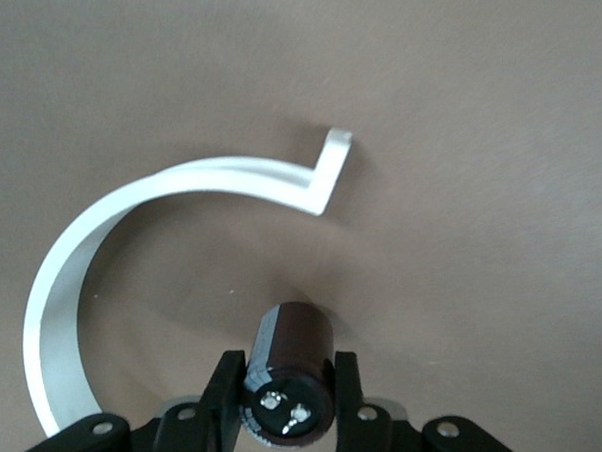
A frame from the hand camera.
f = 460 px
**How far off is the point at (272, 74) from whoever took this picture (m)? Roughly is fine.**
Roughly 0.16 m from the viewpoint.

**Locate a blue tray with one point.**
There isn't a blue tray in this view.

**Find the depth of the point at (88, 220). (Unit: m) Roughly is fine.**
Around 0.16 m.

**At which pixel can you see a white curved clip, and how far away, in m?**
(85, 242), 0.17 m

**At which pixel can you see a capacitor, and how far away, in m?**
(286, 373), 0.13 m

